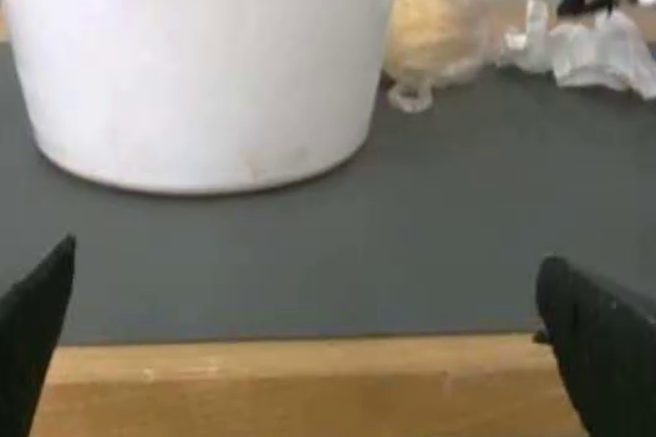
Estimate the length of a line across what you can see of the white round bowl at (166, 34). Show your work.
Real span ~ 18.7 cm
Edges: (2, 14), (383, 61)
Apparent span = sqrt((383 - 2)**2 + (61 - 14)**2) = 384 px
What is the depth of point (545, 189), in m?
0.300
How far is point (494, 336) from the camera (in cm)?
21.2
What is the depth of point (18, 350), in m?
0.104
